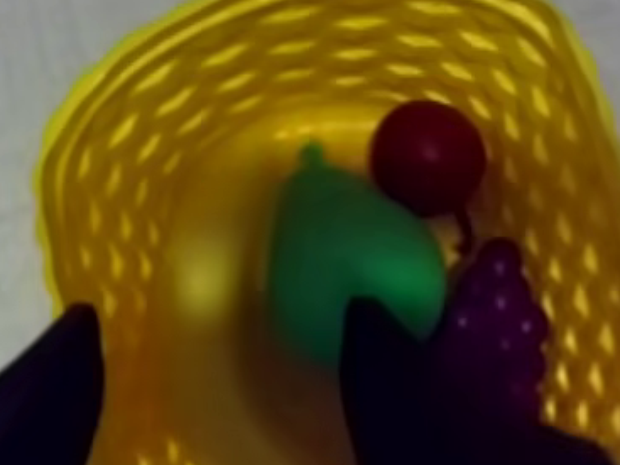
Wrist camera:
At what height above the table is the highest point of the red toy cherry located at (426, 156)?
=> 4.4 cm
